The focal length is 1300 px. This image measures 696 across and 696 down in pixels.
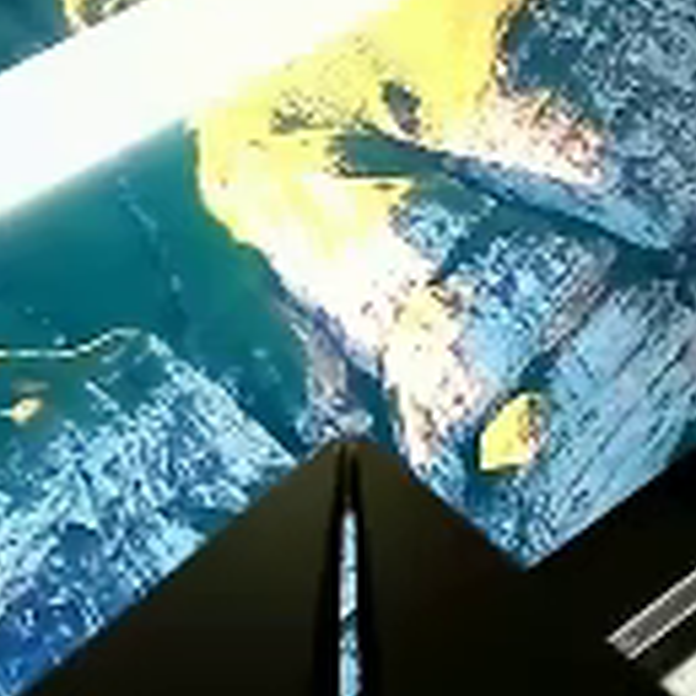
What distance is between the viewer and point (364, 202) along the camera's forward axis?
52.6 centimetres

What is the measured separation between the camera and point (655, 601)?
0.52 m

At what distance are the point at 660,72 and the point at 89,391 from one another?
28.1 centimetres

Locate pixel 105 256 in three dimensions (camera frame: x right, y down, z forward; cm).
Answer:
(-9.5, -3.6, 50.3)

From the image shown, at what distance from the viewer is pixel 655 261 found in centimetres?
54.6

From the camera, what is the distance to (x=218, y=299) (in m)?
0.51

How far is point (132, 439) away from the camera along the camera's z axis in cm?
49.4

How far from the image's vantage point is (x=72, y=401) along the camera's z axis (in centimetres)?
49.3

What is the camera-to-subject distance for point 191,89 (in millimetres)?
521

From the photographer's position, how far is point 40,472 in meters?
0.49

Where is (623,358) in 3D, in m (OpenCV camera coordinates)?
(0.113, 0.004, 0.535)

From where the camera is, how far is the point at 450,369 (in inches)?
20.48

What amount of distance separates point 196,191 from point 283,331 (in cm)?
6.6

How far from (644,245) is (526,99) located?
79 mm

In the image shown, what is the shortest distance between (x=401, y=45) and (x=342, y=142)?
51mm

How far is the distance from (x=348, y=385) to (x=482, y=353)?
0.187 ft

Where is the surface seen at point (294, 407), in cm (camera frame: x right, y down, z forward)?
(-2.1, 2.3, 50.6)

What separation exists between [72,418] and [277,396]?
3.10 inches
